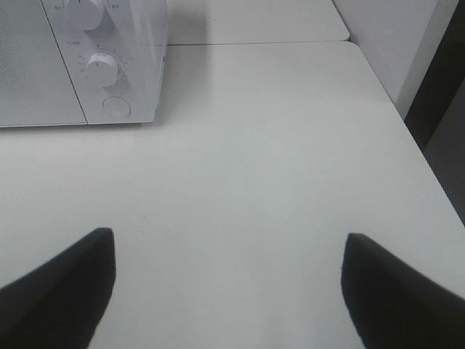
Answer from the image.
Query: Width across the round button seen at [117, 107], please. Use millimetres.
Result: 35
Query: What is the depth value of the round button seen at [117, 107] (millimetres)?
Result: 491
